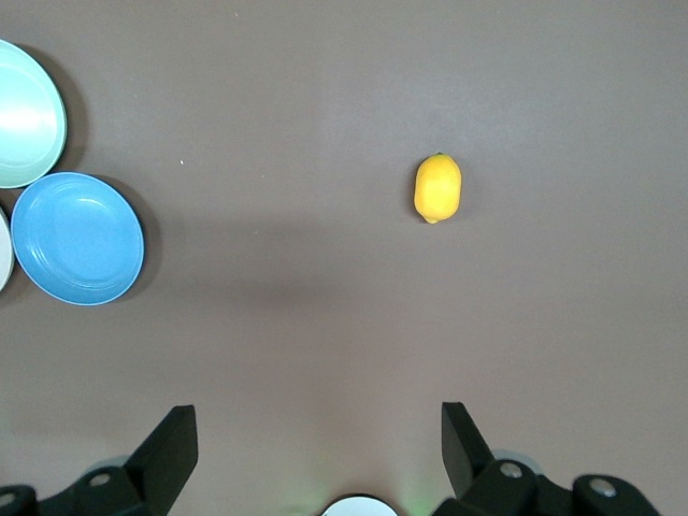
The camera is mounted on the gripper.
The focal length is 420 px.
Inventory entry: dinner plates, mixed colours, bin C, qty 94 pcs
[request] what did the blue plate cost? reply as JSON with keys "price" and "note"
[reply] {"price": null, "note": "can't tell the price from the photo"}
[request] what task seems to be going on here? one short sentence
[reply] Looks like a robot gripper is being used for a tabletop pick-and-place task, maybe with the fruit and plates.
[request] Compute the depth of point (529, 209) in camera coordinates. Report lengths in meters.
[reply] Maybe 0.584 m.
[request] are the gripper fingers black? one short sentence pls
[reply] Yes, the gripper fingers are black.
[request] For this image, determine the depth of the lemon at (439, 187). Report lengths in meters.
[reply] I'd say 0.530 m.
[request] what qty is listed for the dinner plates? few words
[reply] 94 pcs
